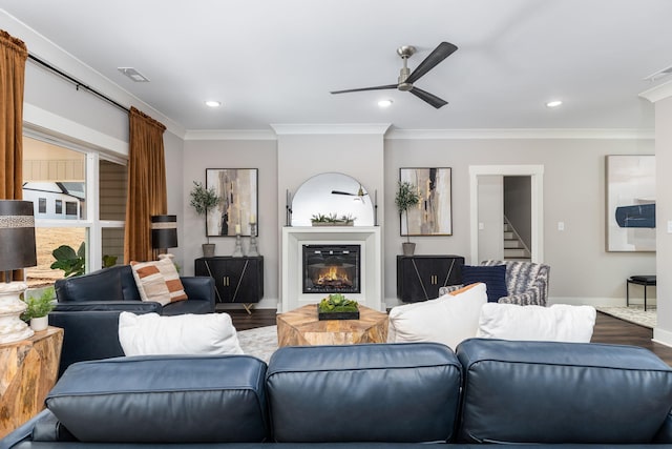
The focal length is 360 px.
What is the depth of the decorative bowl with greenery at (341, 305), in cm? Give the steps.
Edges: (317, 307), (358, 306)
Actual size: about 30.2 cm
Apparent size = sqrt((358 - 317)^2 + (307 - 306)^2) = 41 px
Depth = focal length * actual size / apparent size = 360 * 30.2 / 41 = 265.2 cm
